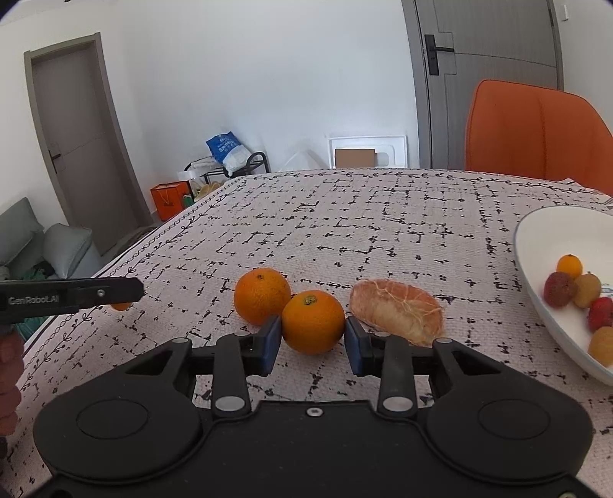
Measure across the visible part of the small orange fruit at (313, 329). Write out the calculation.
Physical span ≈ 3.2 cm
Edges: (313, 290), (313, 354)
Span in the image = 354 - 290 = 64 px
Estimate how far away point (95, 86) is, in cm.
161.7
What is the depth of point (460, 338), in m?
0.16
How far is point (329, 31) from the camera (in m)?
1.26
